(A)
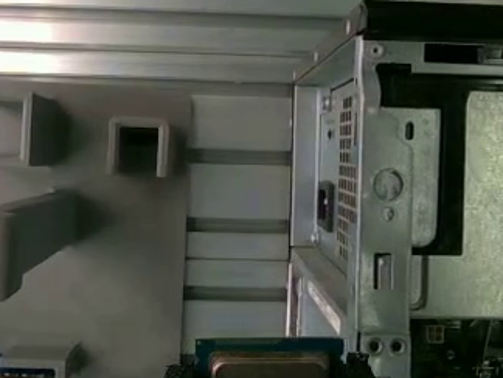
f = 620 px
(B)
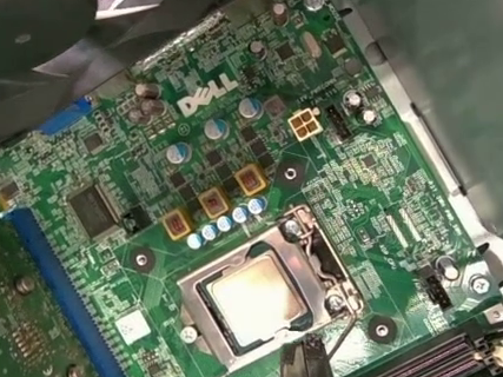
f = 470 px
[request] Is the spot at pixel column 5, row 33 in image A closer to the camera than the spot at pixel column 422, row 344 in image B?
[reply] No.
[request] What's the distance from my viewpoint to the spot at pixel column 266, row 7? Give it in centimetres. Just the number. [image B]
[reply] 18.3
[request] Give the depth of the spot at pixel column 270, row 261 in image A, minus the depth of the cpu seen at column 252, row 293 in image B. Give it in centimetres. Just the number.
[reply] 16.9
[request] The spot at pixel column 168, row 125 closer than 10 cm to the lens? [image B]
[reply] No.
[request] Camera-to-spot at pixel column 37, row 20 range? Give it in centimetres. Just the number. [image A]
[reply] 34.6
